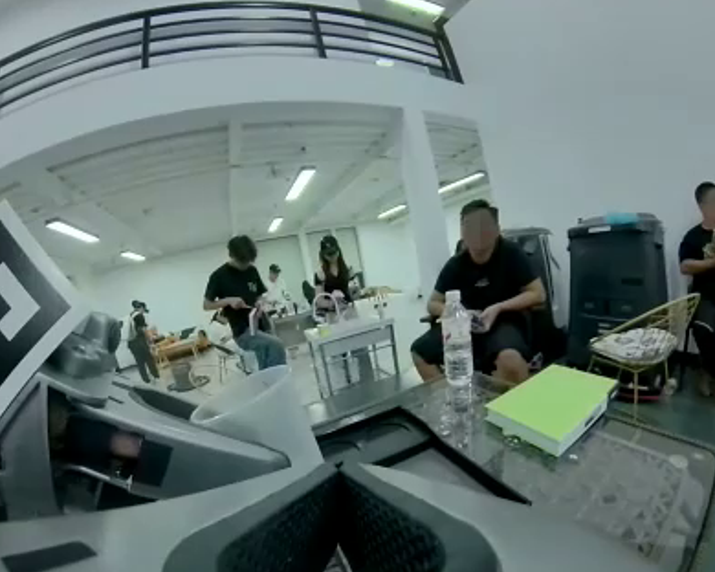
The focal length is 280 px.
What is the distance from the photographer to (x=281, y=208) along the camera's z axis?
493.1 centimetres

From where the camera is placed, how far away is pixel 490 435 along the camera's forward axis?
424mm

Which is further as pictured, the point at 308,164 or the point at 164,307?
the point at 164,307

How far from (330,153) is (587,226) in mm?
3115

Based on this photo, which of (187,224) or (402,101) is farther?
(187,224)

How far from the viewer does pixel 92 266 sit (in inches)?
166.28

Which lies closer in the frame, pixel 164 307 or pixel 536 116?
pixel 536 116

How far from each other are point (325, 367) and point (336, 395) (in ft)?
0.93

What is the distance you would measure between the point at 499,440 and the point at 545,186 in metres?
2.64

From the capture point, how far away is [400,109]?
241.4cm

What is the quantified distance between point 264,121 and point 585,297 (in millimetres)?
3029

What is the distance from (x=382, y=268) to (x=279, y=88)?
4.08 m

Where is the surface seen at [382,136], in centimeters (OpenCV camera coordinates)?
(33.3, -194.8, 347.5)

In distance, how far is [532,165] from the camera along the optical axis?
234.2 centimetres

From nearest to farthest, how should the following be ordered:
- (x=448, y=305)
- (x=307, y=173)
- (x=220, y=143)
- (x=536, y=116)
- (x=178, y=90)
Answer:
(x=448, y=305) → (x=178, y=90) → (x=536, y=116) → (x=220, y=143) → (x=307, y=173)

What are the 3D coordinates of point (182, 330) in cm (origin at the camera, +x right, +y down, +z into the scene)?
(-360.9, 84.6, 502.9)

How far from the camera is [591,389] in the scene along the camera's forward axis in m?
0.42

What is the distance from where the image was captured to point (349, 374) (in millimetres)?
2375

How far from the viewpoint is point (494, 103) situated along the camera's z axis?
8.414 ft

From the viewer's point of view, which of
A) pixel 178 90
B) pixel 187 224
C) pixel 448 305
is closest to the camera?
pixel 448 305

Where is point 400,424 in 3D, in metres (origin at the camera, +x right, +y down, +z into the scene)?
(0.082, 0.252, 0.466)

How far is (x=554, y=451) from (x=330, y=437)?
1.228ft

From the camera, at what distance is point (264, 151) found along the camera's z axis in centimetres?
308.5
